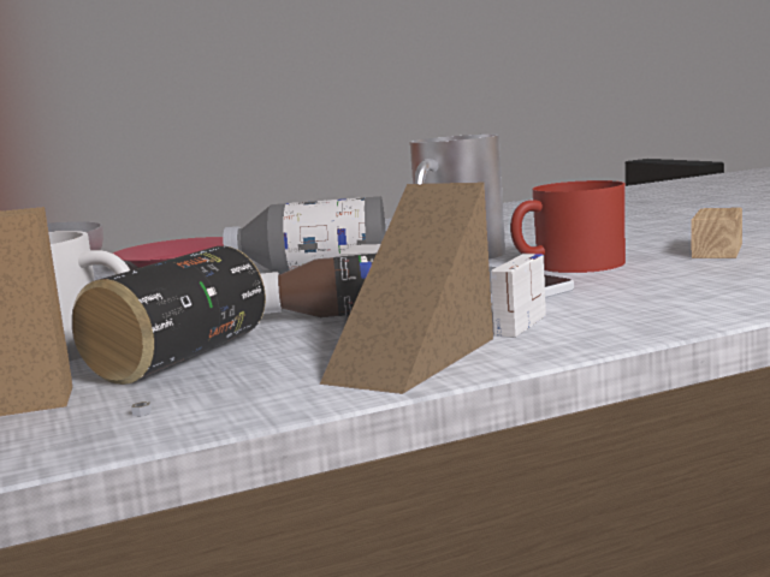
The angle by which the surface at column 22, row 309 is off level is 90°.
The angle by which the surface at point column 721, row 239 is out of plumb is 0°.
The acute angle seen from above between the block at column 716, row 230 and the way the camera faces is 26°.
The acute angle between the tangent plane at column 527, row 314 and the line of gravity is 0°.
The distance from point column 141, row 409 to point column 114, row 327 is 7.1 centimeters.
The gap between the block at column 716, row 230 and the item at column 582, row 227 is 5.5 centimeters.
